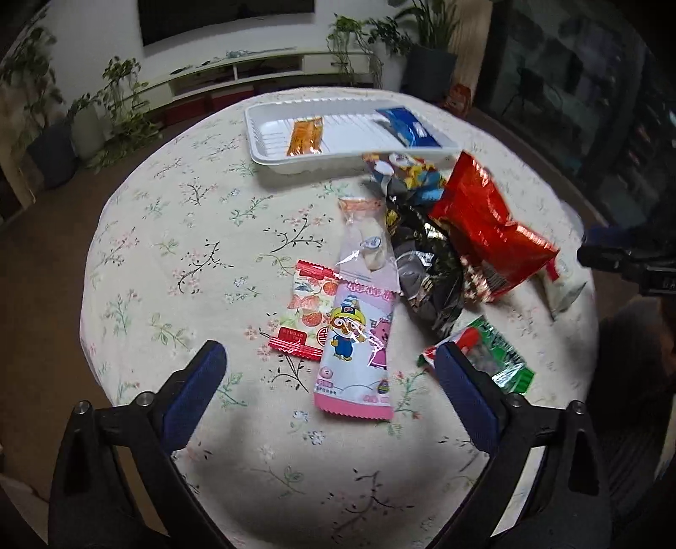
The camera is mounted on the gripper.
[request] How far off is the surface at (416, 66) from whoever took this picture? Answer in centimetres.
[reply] ~154.3 cm
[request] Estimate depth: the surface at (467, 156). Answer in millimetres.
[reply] ~184 mm
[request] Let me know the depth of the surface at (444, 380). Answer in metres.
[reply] ~0.095 m
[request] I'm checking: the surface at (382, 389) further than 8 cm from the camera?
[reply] yep
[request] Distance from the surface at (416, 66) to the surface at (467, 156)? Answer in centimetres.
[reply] ~213.9 cm
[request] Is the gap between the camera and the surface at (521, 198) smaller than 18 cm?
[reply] nope
